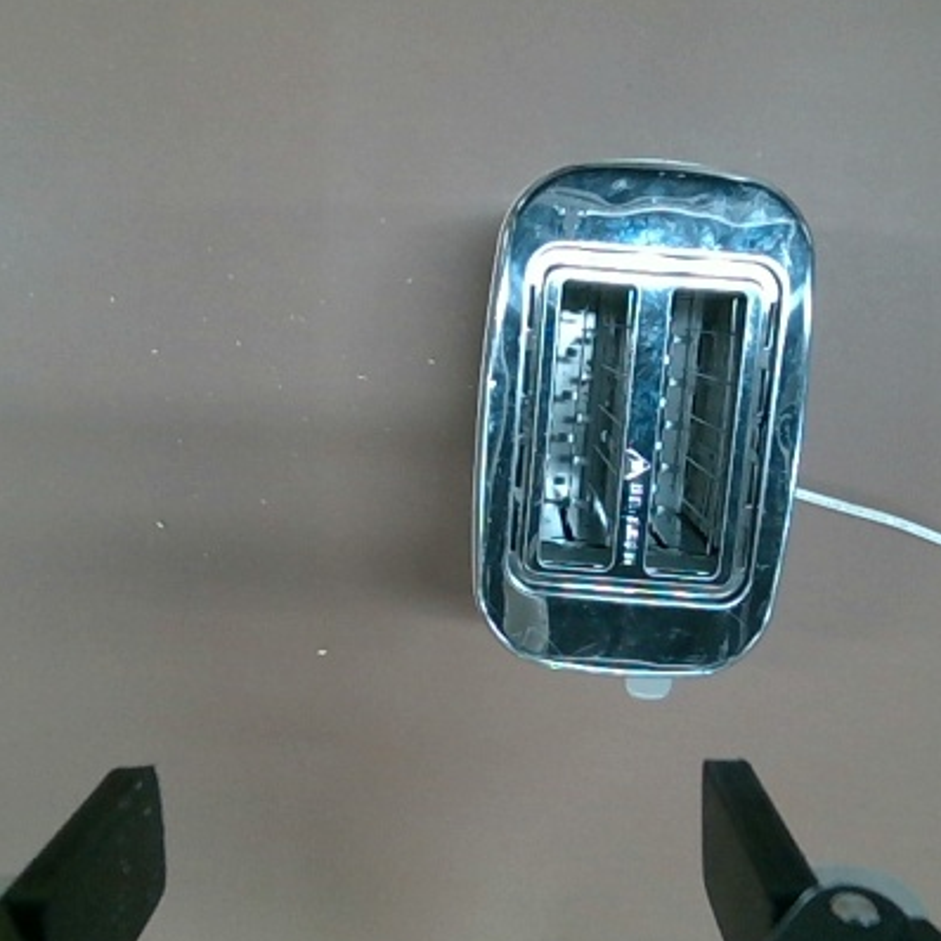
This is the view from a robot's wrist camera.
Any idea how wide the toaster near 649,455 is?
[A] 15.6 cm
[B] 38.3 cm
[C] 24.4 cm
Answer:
A
